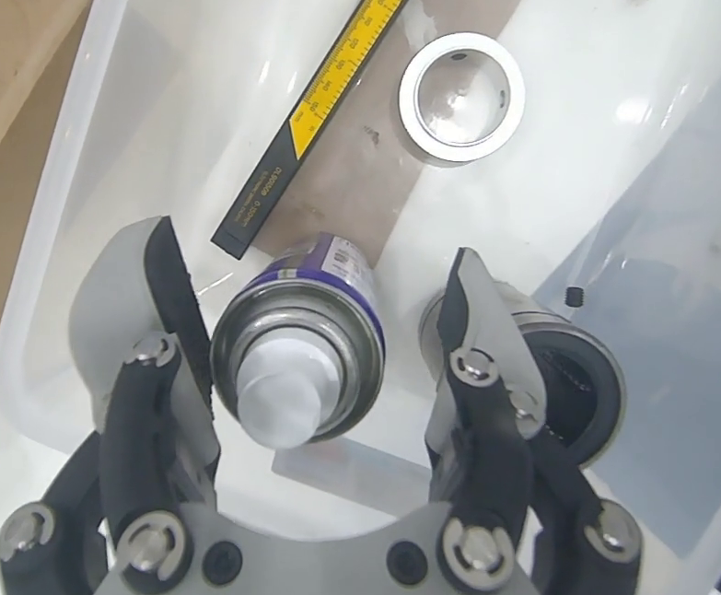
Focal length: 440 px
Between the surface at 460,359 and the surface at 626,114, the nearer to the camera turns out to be the surface at 460,359.
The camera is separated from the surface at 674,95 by 0.183 m.
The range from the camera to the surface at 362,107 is 0.182 m.
